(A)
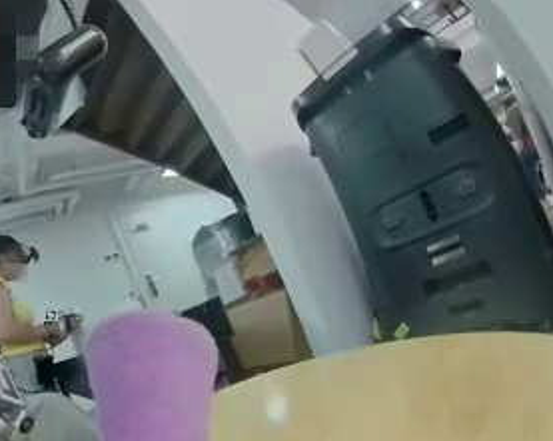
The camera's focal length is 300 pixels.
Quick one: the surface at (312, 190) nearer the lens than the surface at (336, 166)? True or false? False
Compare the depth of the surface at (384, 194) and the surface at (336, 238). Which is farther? the surface at (336, 238)
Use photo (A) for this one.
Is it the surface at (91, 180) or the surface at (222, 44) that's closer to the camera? That's the surface at (222, 44).
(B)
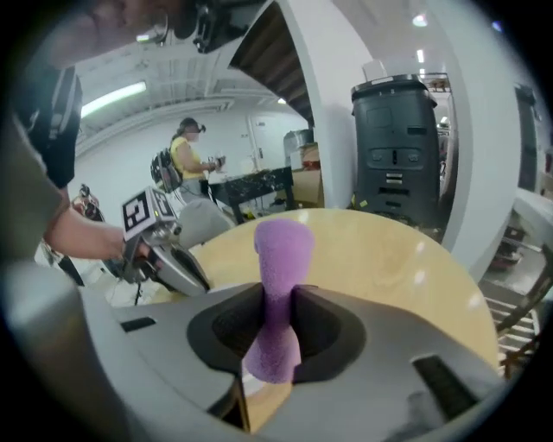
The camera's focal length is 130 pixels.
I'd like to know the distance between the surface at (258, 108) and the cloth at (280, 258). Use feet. About 12.2 ft apart.
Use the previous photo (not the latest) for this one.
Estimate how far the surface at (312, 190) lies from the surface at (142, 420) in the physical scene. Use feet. About 4.2 ft.
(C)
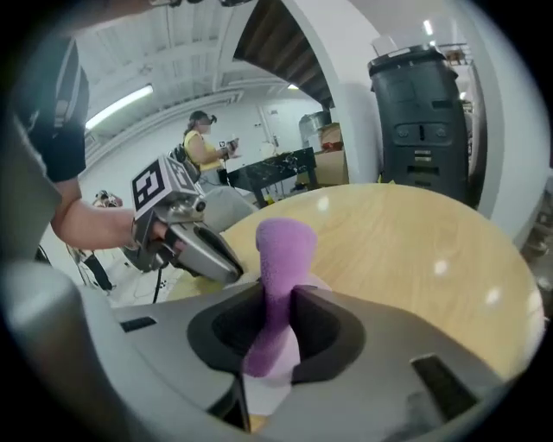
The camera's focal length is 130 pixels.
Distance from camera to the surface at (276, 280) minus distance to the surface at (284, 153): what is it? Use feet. I'd say -2.0 ft.
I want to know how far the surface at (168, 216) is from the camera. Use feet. About 0.4 ft from the camera.
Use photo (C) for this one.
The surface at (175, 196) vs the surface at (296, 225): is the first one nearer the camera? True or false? False
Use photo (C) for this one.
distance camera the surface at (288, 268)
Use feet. 0.3 ft.
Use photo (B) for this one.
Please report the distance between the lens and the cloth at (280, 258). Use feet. Estimated at 0.3 ft.
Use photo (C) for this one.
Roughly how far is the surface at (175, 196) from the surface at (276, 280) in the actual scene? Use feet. I'd say 0.5 ft.
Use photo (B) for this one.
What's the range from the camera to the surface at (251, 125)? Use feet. Maybe 8.7 ft.
